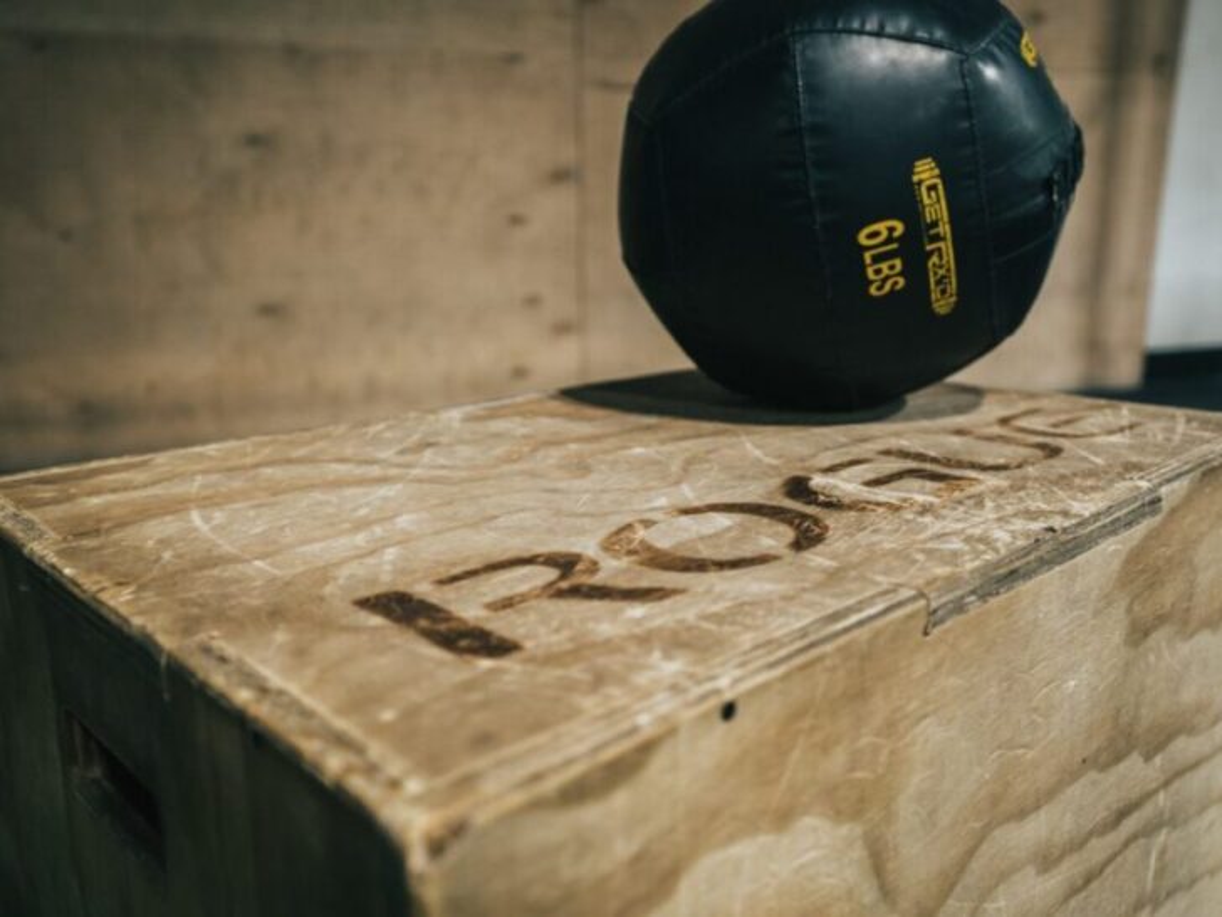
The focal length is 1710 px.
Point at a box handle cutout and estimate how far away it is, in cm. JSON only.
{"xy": [113, 791], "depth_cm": 84.1}
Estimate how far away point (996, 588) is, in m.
0.817
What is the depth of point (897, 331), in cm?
102.4
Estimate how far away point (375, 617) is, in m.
0.760
